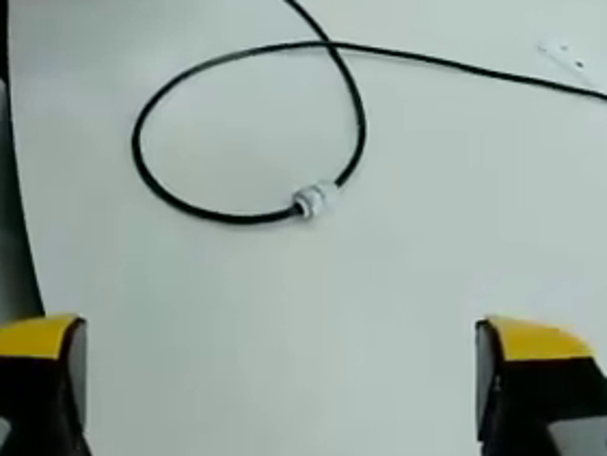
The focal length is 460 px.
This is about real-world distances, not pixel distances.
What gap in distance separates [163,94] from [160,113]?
2.5 cm

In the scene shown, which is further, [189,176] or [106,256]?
[189,176]

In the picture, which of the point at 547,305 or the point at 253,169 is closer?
the point at 547,305

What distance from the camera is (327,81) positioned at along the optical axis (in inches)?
15.87

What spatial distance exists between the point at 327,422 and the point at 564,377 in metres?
0.182

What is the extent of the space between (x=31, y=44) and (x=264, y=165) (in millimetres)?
322

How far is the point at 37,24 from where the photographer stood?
0.437 m

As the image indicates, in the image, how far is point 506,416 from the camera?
75 millimetres

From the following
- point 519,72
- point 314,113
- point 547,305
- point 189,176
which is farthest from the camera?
point 519,72

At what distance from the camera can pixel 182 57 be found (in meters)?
0.412

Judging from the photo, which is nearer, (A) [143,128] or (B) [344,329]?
(B) [344,329]

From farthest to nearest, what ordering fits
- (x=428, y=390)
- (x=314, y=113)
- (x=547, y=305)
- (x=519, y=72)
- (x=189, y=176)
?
1. (x=519, y=72)
2. (x=314, y=113)
3. (x=189, y=176)
4. (x=547, y=305)
5. (x=428, y=390)

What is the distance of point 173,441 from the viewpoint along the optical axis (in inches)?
8.80

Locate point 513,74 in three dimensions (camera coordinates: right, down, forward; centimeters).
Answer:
(22.9, -15.4, 43.3)

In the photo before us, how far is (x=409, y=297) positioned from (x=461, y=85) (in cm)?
24.0

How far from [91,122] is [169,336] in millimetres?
207

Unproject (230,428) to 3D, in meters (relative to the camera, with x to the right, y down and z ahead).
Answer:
(-0.038, 0.112, 0.231)

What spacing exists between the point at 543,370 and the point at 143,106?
368 millimetres

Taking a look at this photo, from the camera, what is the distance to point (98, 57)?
406 millimetres

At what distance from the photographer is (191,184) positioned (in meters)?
0.325

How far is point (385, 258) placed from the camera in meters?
0.301

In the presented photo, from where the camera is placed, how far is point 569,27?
51.6cm

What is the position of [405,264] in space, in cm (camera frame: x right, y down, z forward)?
(6.7, 2.6, 29.9)
